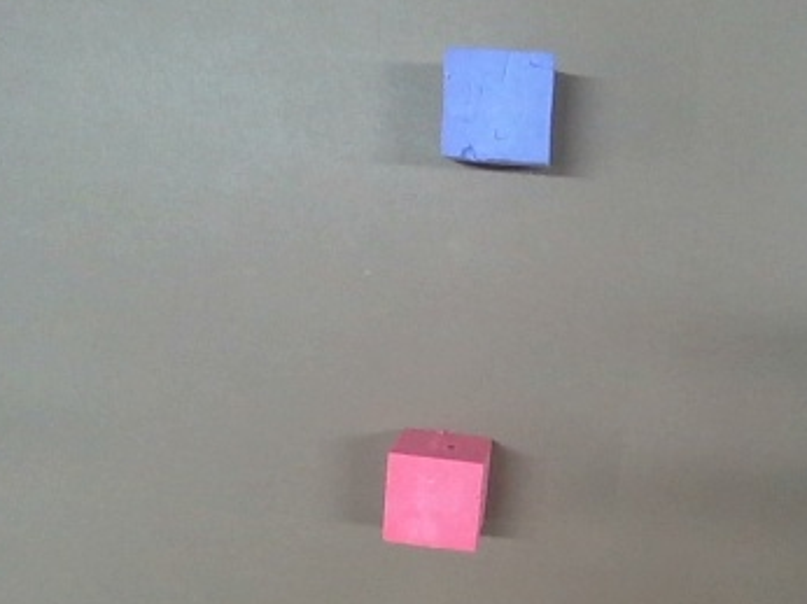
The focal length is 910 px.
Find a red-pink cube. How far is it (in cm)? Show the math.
Location: (434, 490)
Edges: (429, 549), (442, 433)
Size in the image = sqrt((442 - 429)**2 + (549 - 433)**2) = 117 px
Real size ~ 7.6 cm
Distance from the camera = focal length * real size / size in the image = 910 * 7.6 / 117 = 59.1 cm
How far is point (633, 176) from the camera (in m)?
0.57
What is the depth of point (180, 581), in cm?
64.6
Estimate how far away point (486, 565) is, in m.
0.64
